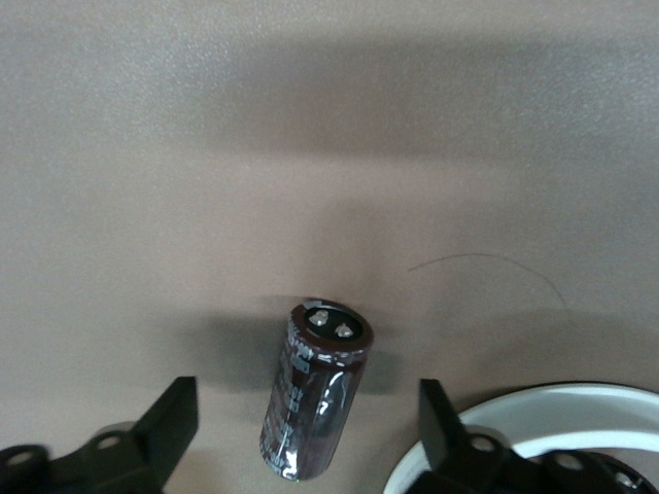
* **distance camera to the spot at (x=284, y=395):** 5.5 inches
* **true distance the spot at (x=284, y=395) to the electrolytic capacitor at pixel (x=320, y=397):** 0.6 inches
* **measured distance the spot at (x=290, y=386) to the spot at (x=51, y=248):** 4.0 inches
